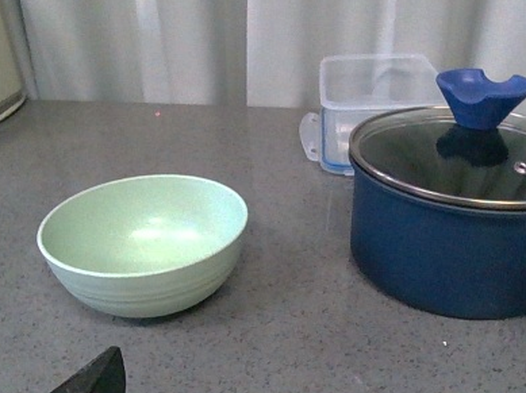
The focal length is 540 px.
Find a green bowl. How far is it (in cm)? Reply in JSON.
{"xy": [138, 247], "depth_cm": 40.5}
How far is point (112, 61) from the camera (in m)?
0.751
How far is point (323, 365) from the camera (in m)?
0.315
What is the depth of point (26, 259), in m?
0.413
